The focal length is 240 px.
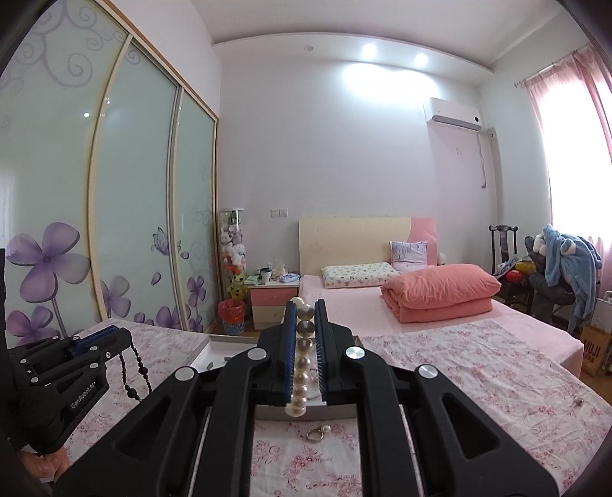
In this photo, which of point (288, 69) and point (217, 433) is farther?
point (288, 69)

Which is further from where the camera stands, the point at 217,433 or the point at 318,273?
the point at 318,273

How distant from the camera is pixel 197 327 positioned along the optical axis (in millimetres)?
1830

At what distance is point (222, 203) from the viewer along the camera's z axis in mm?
2387

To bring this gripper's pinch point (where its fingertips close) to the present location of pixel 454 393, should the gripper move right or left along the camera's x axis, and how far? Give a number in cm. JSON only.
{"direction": "right", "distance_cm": 4.5}

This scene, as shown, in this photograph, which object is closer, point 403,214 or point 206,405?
point 206,405

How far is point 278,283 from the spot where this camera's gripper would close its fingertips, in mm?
2024

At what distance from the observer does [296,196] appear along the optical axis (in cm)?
237.3

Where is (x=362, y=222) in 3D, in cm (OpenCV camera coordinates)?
(57.2, -26.2, 232.0)

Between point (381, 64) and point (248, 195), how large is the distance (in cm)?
235.2

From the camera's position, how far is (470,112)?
6.728ft

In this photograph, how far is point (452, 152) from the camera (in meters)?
2.280

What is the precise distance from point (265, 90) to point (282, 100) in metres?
0.257

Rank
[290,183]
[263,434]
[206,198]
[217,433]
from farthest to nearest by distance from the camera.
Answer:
[290,183]
[206,198]
[263,434]
[217,433]

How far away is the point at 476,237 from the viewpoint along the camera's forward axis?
2376mm

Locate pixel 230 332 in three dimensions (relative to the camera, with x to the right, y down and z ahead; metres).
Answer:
(-0.702, 0.783, 2.016)

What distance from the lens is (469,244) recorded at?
238.5cm

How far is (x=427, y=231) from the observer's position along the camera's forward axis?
7.536 ft

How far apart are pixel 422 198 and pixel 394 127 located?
0.863m

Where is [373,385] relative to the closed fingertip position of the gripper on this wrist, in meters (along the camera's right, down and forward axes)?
(0.019, 0.005, -0.069)

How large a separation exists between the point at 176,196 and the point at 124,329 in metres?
1.737

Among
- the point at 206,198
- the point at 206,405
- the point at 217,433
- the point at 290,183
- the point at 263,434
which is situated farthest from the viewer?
the point at 290,183

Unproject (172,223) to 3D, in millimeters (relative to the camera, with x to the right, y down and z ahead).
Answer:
(-976, -185, 1526)

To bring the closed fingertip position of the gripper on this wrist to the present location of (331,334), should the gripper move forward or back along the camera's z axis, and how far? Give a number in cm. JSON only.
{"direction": "back", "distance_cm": 3.7}

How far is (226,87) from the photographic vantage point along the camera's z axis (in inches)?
88.39

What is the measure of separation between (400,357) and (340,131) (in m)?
2.394

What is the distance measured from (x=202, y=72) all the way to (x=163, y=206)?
1.452m
